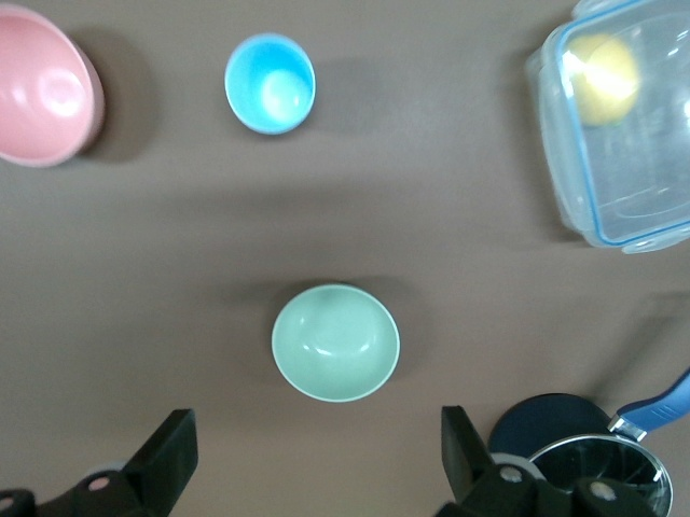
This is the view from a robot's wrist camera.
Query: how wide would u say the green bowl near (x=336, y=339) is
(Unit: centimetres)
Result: About 13.5cm
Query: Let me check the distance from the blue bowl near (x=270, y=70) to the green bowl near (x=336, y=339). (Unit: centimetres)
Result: About 29.8cm
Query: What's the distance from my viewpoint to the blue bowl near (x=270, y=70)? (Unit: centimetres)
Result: About 40.8cm
